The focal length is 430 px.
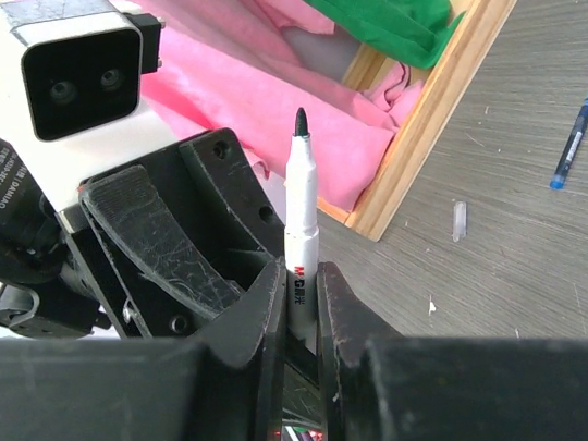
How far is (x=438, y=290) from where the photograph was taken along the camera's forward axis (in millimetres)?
454

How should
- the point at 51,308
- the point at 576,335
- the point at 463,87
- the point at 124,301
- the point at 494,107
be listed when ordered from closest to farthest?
the point at 124,301 < the point at 51,308 < the point at 576,335 < the point at 494,107 < the point at 463,87

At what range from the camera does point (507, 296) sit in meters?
0.39

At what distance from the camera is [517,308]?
1.232 ft

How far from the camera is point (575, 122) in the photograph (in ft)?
1.29

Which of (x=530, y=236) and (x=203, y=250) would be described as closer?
(x=203, y=250)

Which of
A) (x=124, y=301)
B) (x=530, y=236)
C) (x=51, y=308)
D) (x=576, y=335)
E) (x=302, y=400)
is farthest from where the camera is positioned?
(x=530, y=236)

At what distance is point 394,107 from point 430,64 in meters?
0.09

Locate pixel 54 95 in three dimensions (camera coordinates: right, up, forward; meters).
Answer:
(-0.080, 0.042, 0.145)

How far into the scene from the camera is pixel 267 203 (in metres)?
0.17

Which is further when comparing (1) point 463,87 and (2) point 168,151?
(1) point 463,87

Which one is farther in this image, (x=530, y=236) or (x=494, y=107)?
(x=494, y=107)

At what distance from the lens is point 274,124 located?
0.47 metres

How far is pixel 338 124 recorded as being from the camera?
1.650 ft

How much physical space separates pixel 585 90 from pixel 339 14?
263 mm

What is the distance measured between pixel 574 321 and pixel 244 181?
1.015ft

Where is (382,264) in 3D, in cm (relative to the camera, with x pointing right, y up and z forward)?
(11.3, -5.5, 54.1)

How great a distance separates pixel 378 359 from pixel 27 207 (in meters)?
0.21

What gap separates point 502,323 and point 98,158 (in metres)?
0.36

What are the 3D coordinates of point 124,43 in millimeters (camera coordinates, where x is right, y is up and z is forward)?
(-59, 62, 150)

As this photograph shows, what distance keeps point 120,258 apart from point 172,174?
0.04 metres

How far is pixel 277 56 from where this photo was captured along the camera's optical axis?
595mm

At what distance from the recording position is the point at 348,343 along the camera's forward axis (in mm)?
77
